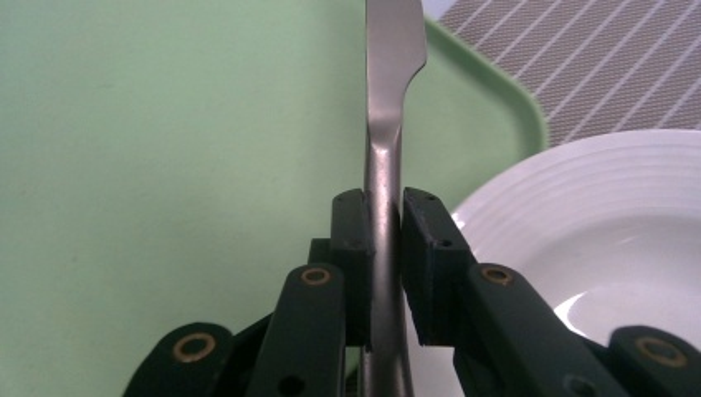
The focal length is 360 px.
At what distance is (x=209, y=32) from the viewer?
0.663 feet

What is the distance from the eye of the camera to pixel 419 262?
80 millimetres

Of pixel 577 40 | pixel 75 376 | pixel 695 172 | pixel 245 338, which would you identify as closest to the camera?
pixel 245 338

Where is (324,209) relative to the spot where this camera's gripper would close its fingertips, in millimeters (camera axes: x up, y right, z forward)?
(1, -21, 58)

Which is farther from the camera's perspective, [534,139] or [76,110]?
[76,110]

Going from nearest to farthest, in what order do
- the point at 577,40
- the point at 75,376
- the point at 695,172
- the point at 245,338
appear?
the point at 245,338 < the point at 695,172 < the point at 75,376 < the point at 577,40

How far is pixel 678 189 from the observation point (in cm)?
12.9

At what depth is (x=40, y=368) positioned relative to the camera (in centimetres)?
16.1

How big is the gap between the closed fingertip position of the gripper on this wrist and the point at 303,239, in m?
0.064

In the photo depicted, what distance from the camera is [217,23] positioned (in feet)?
0.667

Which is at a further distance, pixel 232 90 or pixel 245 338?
pixel 232 90

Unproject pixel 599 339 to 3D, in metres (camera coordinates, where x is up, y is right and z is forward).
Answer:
(-0.056, 0.098, 0.140)

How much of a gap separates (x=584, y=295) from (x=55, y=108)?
0.910 feet

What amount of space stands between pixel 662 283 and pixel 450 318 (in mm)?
122

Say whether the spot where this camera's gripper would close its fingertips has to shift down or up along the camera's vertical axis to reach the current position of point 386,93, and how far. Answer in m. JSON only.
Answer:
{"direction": "up", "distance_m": 0.037}

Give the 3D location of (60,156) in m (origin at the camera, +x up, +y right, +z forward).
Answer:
(0.022, -0.154, 0.189)

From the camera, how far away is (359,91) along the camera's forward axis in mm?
185

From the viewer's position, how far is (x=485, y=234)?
0.129 m

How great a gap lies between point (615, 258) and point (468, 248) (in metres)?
0.106

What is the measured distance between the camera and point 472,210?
0.129 meters

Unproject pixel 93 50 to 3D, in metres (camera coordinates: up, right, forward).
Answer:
(0.085, -0.148, 0.206)

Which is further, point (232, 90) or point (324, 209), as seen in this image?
point (232, 90)

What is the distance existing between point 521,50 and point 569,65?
0.080 feet

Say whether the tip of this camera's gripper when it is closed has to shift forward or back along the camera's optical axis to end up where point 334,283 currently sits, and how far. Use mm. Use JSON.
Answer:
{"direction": "back", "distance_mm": 44}

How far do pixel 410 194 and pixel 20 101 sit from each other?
9.16 inches

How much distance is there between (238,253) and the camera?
0.552 ft

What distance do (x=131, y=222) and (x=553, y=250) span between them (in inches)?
7.43
